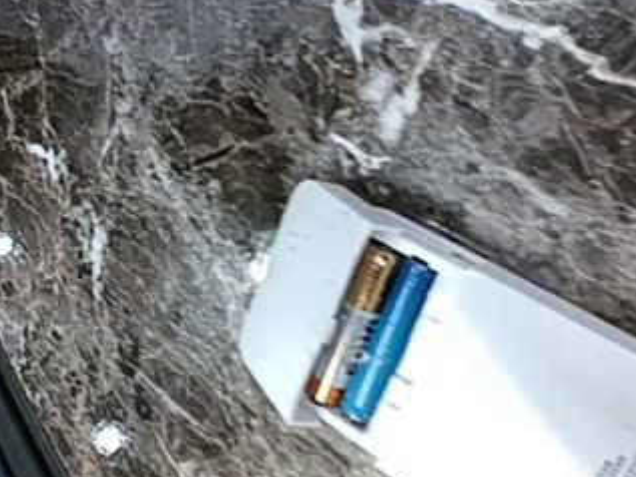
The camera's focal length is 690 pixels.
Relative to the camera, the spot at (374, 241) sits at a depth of 6.3 inches.
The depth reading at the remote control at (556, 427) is 5.2 inches.
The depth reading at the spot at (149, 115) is 8.7 inches.
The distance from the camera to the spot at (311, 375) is 6.5 inches.
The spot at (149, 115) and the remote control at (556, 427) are 6.2 inches apart.
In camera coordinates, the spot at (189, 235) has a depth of 8.3 inches.
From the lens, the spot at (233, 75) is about 7.9 inches away.
